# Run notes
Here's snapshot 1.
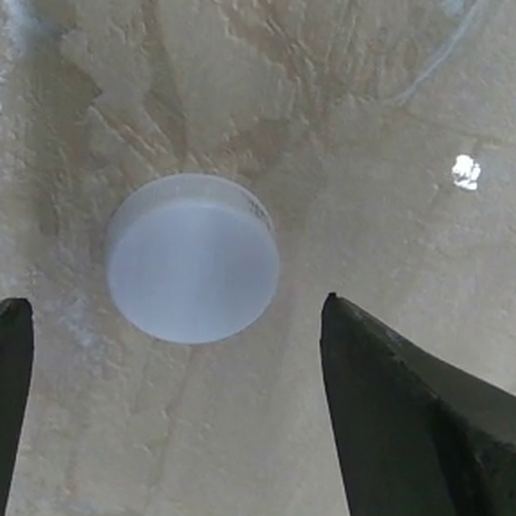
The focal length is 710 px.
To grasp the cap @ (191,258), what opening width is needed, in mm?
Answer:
38 mm.
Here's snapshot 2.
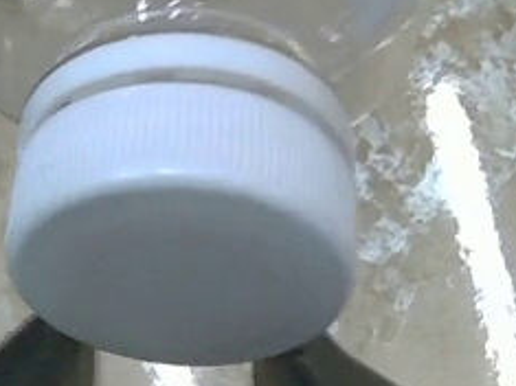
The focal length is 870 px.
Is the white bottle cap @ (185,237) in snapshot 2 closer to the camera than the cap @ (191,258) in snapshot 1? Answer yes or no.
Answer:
Yes.
